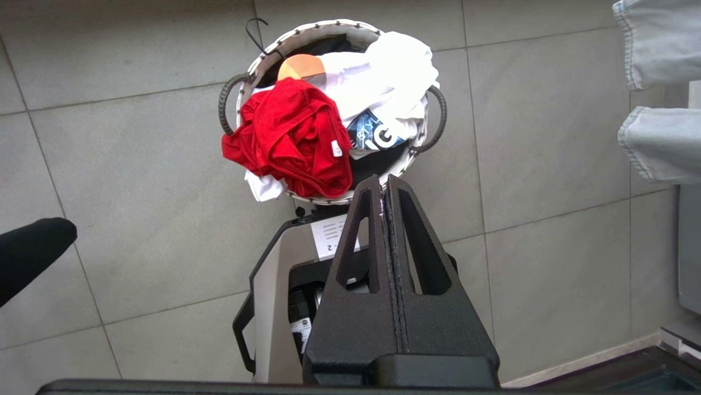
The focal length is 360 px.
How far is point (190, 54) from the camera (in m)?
0.969
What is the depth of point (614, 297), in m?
1.455
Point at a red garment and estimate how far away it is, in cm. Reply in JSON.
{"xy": [278, 144], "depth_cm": 62.3}
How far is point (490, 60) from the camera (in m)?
1.132
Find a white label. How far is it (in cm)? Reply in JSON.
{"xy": [327, 228], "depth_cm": 86.1}
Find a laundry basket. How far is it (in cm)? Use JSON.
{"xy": [361, 33], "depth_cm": 70.5}
